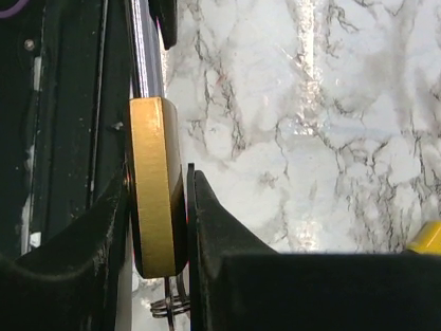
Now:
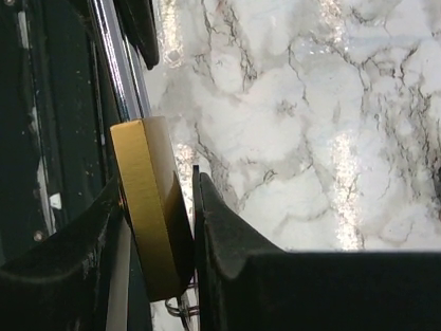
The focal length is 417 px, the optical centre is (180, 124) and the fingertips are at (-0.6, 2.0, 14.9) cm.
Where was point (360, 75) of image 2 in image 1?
[336, 159]
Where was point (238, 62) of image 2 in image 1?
[230, 132]
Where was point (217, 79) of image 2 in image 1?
[209, 145]
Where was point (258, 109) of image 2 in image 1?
[243, 177]
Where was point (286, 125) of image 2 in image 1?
[266, 195]
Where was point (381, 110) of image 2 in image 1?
[352, 193]
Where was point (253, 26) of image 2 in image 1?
[247, 102]
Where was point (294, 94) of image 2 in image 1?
[277, 168]
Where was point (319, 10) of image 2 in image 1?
[307, 97]
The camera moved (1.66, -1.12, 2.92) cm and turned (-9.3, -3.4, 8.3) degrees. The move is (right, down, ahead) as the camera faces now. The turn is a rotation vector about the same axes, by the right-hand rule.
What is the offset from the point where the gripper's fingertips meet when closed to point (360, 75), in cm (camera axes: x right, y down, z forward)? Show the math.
In image 1: (336, 159)
Lens distortion: small
With the camera's turn undone = (336, 159) rotated by (9.3, 3.4, -8.3) degrees = (364, 66)
Disparity in y = 66 - 75 = -9 px, too small to triangulate
Depth ≈ 34.1 cm
Right of the camera = (x - centre x) × depth / focal length = (360 - 180) × 34.1 / 417 = 14.7 cm
Down from the camera = (y - centre y) × depth / focal length = (75 - 124) × 34.1 / 417 = -4.0 cm
Offset = (right, down, depth) - fingertips = (14.7, -4.0, 34.1) - (-0.6, 2.0, 14.9) = (15.3, -6.0, 19.2) cm
Would the fingertips close on that exact spot? no
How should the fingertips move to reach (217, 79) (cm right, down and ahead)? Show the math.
In image 1: (209, 145)
Lens distortion: small
With the camera's turn undone = (209, 145) rotated by (9.3, 3.4, -8.3) degrees = (232, 71)
Disparity in x = 232 - 217 = 15 px
Pixels from centre = 232 - 180 = 52 px
Depth = (focal length × move right - pixels from centre × move ahead) / disparity = (417 × 1.66 - 52 × 2.92) / 15 = (692.22 - 151.84) / 15 = 540.38 / 15 = 36.0 cm
Right of the camera = (x - centre x) × depth / focal length = (217 - 180) × 36.0 / 417 = 3.2 cm
Down from the camera = (y - centre y) × depth / focal length = (79 - 124) × 36.0 / 417 = -3.9 cm
Offset = (right, down, depth) - fingertips = (3.2, -3.9, 36.0) - (-0.6, 2.0, 14.9) = (3.8, -5.9, 21.1) cm
Would the fingertips close on that exact spot? no
